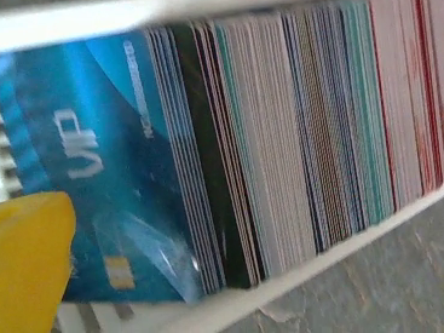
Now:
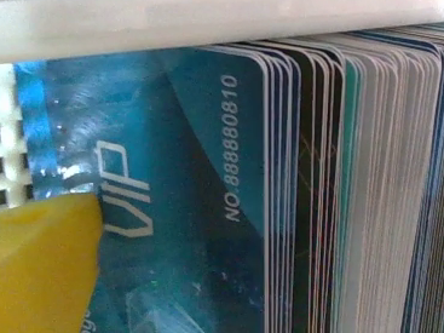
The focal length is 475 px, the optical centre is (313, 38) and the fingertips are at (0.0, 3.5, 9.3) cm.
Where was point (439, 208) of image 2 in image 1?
[313, 120]
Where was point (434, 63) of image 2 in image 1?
[276, 20]
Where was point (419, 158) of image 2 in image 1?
[283, 82]
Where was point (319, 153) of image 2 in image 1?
[209, 81]
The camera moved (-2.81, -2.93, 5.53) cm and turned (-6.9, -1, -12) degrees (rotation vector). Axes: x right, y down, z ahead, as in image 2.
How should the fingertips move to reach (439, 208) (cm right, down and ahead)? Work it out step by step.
In image 1: (313, 120)
Lens distortion: small
Without the rotation = (313, 120) rotated by (6.9, 1, 12) degrees = (310, 62)
Parallax in y = 62 - 208 = -146 px
Pixels from centre = 62 - 38 = 24 px
Depth = (focal length × move down - pixels from centre × move ahead) / parallax = (475 × (-2.93) - 24 × 5.53) / (-146) = (-1391.75 - 132.72) / (-146) = -1524.47 / (-146) = 10.4 cm
Right of the camera = (x - centre x) × depth / focal length = (439 - 313) × 10.4 / 475 = 2.8 cm
Down from the camera = (y - centre y) × depth / focal length = (208 - 38) × 10.4 / 475 = 3.7 cm
Offset = (right, down, depth) - fingertips = (2.8, 3.7, 10.4) - (0.0, 3.5, 9.3) = (2.8, 0.2, 1.1) cm
Would closing now pinch that exact spot? maybe
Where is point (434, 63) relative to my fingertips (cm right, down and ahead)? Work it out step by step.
In image 1: (276, 20)
Lens distortion: small
Without the rotation = (276, 20) rotated by (6.9, 1, 12) degrees = (294, -44)
Parallax in x = 294 - 434 = -140 px
Pixels from centre = 294 - 313 = -19 px
Depth = (focal length × move right - pixels from centre × move ahead) / parallax = (475 × (-2.81) - (-19) × 5.53) / (-140) = (-1334.75 - (-105.07)) / (-140) = -1229.68 / (-140) = 8.8 cm
Right of the camera = (x - centre x) × depth / focal length = (434 - 313) × 8.8 / 475 = 2.2 cm
Down from the camera = (y - centre y) × depth / focal length = (63 - 38) × 8.8 / 475 = 0.5 cm
Offset = (right, down, depth) - fingertips = (2.2, 0.5, 8.8) - (0.0, 3.5, 9.3) = (2.2, -3.0, -0.5) cm
Would closing now pinch that exact spot? no
